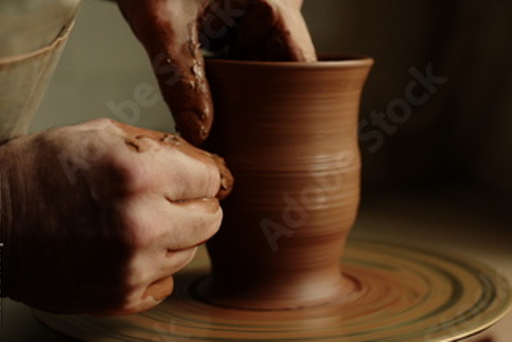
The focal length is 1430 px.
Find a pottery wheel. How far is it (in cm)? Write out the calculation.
Location: (364, 314)
Edge pixels: (45, 323), (508, 290)
Apparent size = sqrt((508 - 45)^2 + (323 - 290)^2) = 464 px
Actual size: about 26.9 cm
Distance = focal length * actual size / apparent size = 1430 * 26.9 / 464 = 82.9 cm
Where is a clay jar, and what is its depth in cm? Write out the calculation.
Location: (283, 180)
Edge pixels: (274, 307), (296, 62)
Apparent size = sqrt((296 - 274)^2 + (307 - 62)^2) = 246 px
Actual size: about 14.3 cm
Distance = focal length * actual size / apparent size = 1430 * 14.3 / 246 = 83.1 cm
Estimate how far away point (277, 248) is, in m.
0.839
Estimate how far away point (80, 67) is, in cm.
108.6
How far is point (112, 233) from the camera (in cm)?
69.4
